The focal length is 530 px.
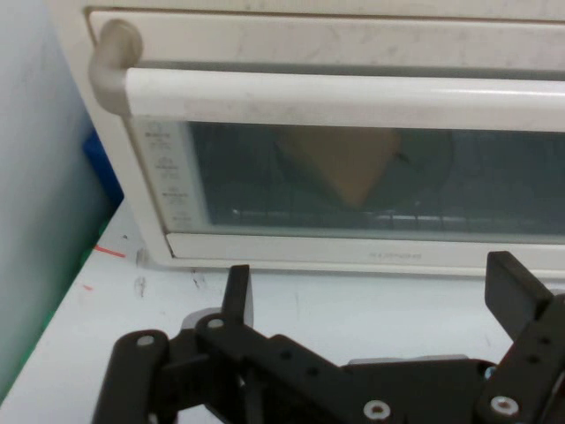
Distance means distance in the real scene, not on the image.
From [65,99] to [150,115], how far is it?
42.9cm

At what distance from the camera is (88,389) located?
46.2 cm

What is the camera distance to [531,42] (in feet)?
0.891

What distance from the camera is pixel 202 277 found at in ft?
1.707

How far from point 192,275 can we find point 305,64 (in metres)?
0.294

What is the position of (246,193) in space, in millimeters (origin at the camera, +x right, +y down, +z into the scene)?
(-29, -15, 429)

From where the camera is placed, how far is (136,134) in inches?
13.70

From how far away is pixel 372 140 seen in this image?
0.423m

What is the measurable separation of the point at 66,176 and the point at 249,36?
1.463 ft

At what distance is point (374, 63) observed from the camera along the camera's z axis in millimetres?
284

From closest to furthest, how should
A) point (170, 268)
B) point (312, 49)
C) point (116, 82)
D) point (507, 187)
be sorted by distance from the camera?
point (116, 82)
point (312, 49)
point (507, 187)
point (170, 268)

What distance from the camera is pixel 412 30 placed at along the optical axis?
0.880 feet

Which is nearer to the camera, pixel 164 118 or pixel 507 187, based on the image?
pixel 164 118

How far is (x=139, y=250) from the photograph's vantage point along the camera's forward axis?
53.7 centimetres

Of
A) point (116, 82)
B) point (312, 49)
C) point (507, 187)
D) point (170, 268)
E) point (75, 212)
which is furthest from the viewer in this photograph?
point (75, 212)

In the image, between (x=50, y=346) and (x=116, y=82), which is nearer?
(x=116, y=82)

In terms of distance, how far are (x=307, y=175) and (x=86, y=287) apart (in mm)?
246

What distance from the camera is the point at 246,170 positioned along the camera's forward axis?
0.415 m

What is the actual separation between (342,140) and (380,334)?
18.4 centimetres

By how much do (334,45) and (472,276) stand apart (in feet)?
1.083

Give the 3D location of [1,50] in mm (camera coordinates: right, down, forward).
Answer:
(-270, -154, 516)

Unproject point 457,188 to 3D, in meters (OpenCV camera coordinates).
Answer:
(0.145, -0.019, 0.445)

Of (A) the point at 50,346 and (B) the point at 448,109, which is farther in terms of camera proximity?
(A) the point at 50,346
